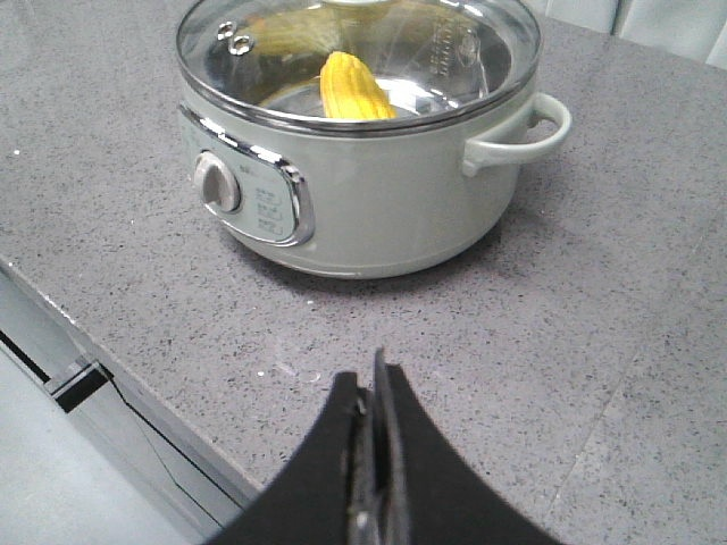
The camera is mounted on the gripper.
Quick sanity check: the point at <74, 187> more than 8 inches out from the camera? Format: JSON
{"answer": true}

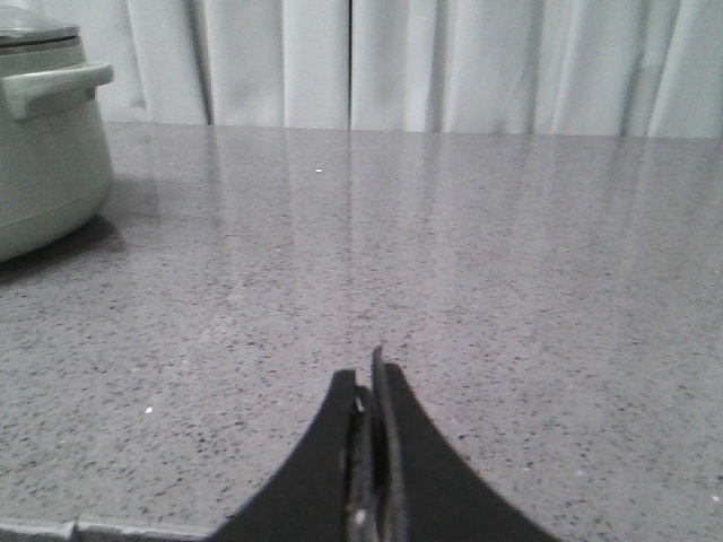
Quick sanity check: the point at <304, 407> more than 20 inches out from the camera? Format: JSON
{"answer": false}

